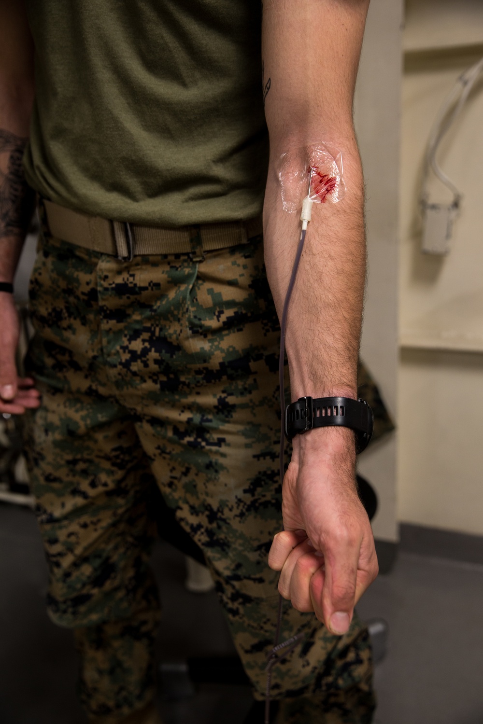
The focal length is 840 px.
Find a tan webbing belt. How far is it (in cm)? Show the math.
Pixel: (143, 236)
Edges: (50, 229), (261, 231)
Size in the image = sqrt((261 - 50)**2 + (231 - 229)**2) = 211 px
True size ~ 25.9 cm
Distance from the camera = focal length * true size / size in the image = 840 * 25.9 / 211 = 103.1 cm
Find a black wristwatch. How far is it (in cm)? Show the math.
Pixel: (330, 417)
Edges: (285, 412), (373, 421)
Size in the image = sqrt((373 - 285)**2 + (421 - 412)**2) = 88 px
True size ~ 8.8 cm
Distance from the camera = focal length * true size / size in the image = 840 * 8.8 / 88 = 84.0 cm
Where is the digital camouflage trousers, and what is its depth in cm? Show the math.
Pixel: (198, 448)
Edges: (111, 256), (278, 719)
Size in the image = sqrt((278 - 111)**2 + (719 - 256)**2) = 492 px
True size ~ 65.2 cm
Distance from the camera = focal length * true size / size in the image = 840 * 65.2 / 492 = 111.3 cm
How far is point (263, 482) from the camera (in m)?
1.06
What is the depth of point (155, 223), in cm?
100.9
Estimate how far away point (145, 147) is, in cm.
99.3
